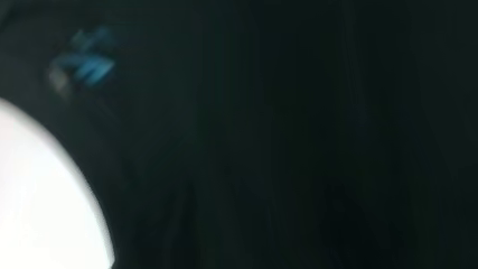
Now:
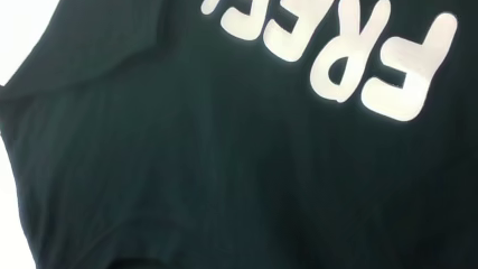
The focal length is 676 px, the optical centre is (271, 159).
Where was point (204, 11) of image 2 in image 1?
out of view
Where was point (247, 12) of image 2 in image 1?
out of view
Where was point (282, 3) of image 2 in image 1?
out of view
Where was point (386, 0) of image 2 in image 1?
out of view
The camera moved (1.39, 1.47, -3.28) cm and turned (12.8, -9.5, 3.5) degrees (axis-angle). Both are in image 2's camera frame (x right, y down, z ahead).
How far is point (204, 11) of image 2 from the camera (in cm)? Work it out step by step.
Same point in image 1: out of view, so can't triangulate
Depth ≈ 39.6 cm
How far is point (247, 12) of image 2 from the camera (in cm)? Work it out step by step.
Same point in image 1: out of view, so can't triangulate
Depth ≈ 36.8 cm
